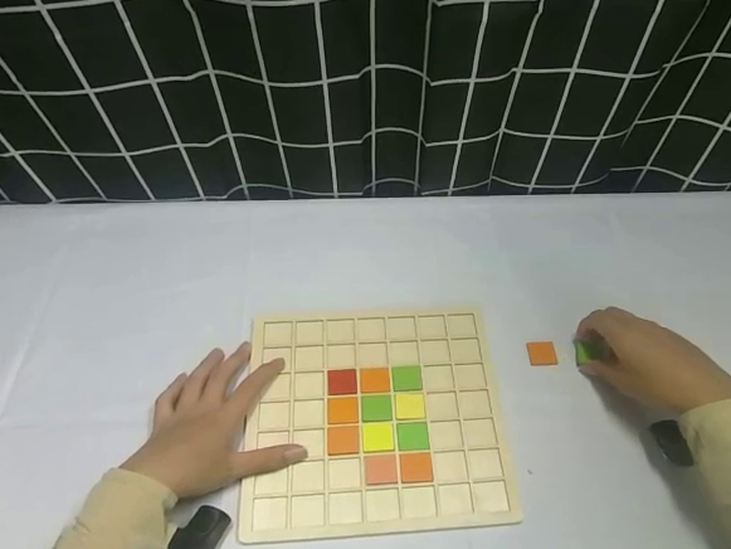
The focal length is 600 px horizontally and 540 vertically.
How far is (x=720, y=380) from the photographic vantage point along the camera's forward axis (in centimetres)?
42.9

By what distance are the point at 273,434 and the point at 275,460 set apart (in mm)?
31

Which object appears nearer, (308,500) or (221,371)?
(308,500)

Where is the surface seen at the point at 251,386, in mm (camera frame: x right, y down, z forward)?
(-99, 109, 530)

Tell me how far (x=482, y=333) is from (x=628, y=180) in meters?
0.33

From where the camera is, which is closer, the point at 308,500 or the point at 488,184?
the point at 308,500

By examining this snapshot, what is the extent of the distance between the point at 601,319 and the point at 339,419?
9.83 inches

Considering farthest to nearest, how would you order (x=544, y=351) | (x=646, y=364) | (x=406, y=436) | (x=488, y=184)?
1. (x=488, y=184)
2. (x=544, y=351)
3. (x=406, y=436)
4. (x=646, y=364)

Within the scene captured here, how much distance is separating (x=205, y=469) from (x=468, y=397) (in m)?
0.23

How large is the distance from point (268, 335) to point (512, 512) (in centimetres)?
27.6

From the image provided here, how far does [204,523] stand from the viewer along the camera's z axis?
1.473 ft

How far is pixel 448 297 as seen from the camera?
0.60 m

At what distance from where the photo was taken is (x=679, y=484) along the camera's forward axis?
0.47 meters

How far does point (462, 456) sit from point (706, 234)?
15.98 inches

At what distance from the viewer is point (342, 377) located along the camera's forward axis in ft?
1.78

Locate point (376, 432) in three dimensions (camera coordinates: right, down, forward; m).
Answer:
(0.010, 0.150, 0.511)

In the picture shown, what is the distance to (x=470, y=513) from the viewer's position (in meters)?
0.47

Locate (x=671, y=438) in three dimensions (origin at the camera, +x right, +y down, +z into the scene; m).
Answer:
(0.251, 0.150, 0.471)

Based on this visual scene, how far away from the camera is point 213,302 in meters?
0.60

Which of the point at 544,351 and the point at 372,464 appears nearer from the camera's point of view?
the point at 372,464

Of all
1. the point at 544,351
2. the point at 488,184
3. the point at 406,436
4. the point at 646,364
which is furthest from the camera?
the point at 488,184

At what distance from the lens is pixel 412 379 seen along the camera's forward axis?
541 millimetres

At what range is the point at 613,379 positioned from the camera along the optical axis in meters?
0.49
